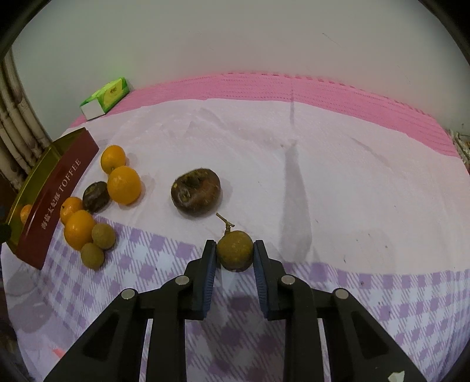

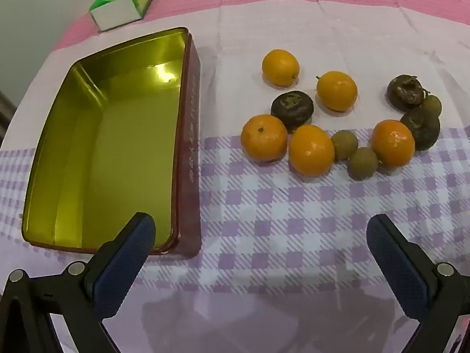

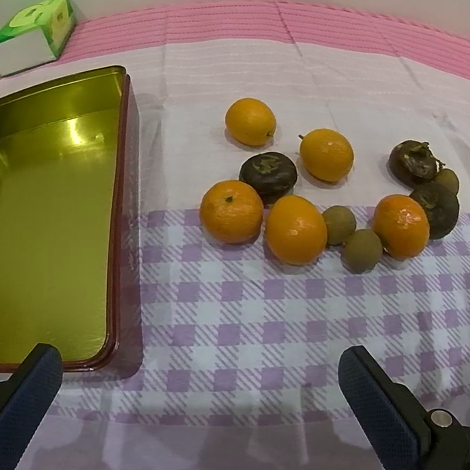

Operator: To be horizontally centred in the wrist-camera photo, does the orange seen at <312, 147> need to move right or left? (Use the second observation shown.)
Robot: left
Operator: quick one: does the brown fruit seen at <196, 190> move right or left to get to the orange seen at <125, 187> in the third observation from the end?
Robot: left
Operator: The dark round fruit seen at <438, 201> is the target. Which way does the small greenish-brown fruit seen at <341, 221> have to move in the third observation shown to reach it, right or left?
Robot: right
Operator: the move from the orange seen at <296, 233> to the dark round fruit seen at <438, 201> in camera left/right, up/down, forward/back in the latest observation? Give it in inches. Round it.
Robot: right 4 in / up 1 in / forward 0 in
